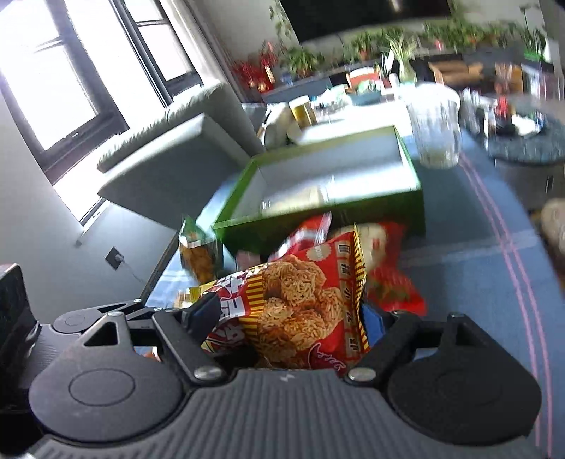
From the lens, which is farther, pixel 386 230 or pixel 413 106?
pixel 413 106

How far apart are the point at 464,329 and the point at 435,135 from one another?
1.134 feet

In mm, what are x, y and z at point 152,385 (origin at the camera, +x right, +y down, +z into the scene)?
(-31, 35, 48)

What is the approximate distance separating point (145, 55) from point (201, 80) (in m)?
0.689

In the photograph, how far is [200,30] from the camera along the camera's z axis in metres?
1.783

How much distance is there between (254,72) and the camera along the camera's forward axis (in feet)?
6.909

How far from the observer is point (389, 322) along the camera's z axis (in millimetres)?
87

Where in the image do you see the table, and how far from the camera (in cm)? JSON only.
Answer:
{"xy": [477, 247], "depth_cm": 23.3}

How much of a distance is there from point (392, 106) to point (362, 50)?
148.6 cm

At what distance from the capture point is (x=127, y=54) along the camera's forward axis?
52.10 inches

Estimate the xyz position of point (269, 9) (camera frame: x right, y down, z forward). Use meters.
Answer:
(-0.150, -2.107, 1.769)

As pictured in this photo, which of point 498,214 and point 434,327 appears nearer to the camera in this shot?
point 434,327

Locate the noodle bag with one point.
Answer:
(300,310)

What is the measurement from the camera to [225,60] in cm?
204.8

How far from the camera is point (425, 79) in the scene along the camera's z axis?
1799 mm

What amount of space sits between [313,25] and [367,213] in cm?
248.3

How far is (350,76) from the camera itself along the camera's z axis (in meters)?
1.131

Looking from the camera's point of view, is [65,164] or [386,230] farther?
[65,164]

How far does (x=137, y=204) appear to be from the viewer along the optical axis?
86.1 centimetres
